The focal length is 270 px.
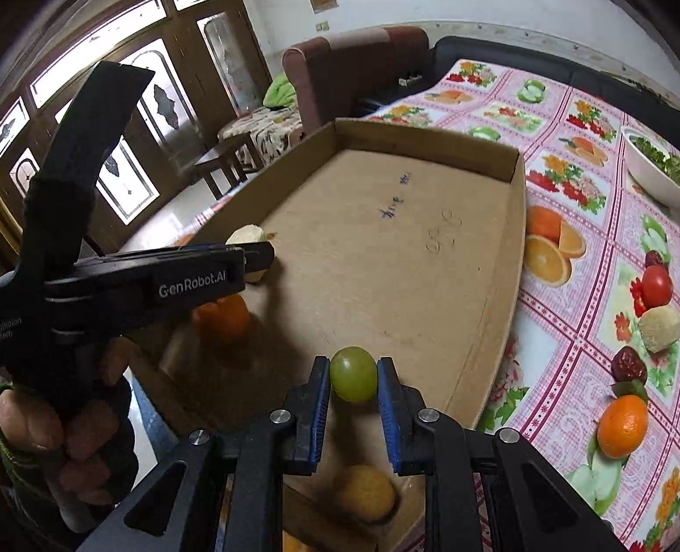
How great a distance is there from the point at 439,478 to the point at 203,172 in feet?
6.258

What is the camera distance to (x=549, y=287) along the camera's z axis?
141 mm

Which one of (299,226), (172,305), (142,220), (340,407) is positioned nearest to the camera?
(172,305)

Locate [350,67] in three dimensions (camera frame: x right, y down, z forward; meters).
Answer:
(0.040, -1.065, 1.070)

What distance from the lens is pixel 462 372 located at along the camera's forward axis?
0.122 meters

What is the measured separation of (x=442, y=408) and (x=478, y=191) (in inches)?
7.11

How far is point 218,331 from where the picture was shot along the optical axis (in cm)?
14.1

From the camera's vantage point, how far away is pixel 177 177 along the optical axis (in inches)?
96.92

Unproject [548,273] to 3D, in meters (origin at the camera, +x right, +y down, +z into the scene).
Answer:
(0.144, -0.004, 0.147)

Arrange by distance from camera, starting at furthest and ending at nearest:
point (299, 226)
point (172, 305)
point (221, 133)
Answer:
point (221, 133) > point (299, 226) > point (172, 305)

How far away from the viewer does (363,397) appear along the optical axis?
10.9 cm

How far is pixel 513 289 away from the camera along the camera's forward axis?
0.109 m

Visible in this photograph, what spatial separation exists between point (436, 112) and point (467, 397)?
1.280 ft

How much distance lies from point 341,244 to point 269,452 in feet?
0.501

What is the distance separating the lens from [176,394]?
133 millimetres

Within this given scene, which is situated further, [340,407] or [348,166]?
[348,166]

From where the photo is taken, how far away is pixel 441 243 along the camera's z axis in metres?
0.176

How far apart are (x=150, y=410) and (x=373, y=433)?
162mm

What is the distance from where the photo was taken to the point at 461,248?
17.0cm

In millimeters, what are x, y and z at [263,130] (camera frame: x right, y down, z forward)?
(-550, -1044, 1676)

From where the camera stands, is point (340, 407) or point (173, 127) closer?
point (340, 407)

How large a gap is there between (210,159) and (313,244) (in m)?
1.674

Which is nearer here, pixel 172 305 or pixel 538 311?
pixel 172 305
